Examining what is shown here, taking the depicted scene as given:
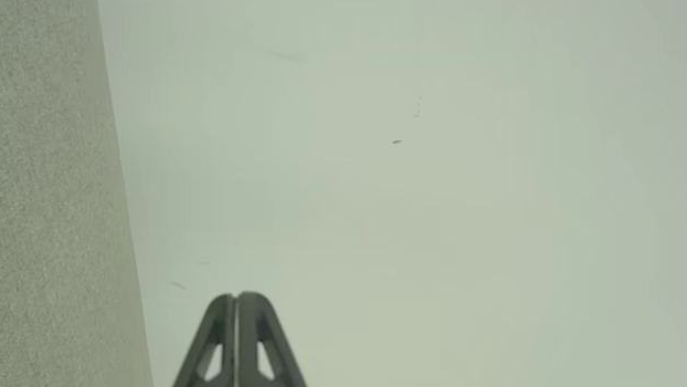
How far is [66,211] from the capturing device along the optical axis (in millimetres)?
316

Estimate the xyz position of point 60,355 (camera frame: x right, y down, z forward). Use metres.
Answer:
(-0.166, 0.093, 0.283)

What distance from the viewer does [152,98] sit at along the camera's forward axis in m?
0.521

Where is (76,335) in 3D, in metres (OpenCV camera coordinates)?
(-0.168, 0.088, 0.310)

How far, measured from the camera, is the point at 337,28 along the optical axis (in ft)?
1.669

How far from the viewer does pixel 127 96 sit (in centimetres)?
51.6

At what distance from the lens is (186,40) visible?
51.3 cm

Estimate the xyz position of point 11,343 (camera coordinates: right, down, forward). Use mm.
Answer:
(-159, 70, 227)

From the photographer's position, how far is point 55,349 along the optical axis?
0.910 feet

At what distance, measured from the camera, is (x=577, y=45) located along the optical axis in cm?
51.6

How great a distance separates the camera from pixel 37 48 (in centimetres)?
29.3

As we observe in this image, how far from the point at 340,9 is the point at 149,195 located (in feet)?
0.816

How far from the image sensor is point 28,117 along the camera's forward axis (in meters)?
0.272
